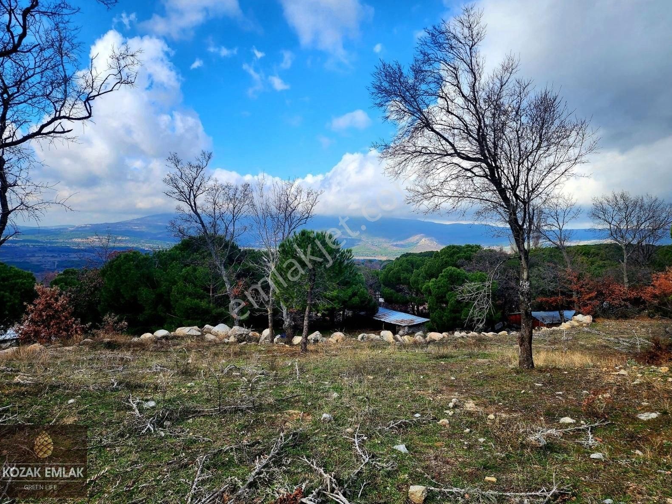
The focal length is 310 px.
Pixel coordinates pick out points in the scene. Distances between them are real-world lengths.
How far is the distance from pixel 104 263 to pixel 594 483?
25.6 m

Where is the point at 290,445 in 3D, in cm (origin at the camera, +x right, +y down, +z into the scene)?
(-51, 214, 346)

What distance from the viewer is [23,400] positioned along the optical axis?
13.5ft

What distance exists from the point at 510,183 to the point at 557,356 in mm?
4639

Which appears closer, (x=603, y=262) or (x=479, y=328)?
(x=479, y=328)

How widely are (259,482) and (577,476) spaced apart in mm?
2929

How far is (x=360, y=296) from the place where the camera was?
24782 millimetres

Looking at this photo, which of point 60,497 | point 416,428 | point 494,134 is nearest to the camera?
point 60,497

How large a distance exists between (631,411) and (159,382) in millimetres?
7227

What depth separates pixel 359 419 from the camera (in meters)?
4.23

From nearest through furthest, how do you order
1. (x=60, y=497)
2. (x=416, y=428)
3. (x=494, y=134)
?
(x=60, y=497), (x=416, y=428), (x=494, y=134)

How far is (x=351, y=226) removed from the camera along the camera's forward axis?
1401 centimetres

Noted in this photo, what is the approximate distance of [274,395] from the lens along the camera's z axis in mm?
5195

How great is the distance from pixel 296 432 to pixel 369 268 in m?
40.0

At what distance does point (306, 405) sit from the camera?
15.8ft

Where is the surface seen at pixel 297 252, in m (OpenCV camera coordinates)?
(-1.28, 0.02, 10.39)

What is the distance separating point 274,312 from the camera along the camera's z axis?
2117 cm

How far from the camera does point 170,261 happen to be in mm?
20678

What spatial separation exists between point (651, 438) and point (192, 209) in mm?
19773

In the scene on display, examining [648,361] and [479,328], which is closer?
[648,361]

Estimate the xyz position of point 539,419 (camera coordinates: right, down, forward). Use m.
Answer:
(2.74, 2.25, 4.24)

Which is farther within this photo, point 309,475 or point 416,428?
point 416,428

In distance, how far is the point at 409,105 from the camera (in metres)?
6.79
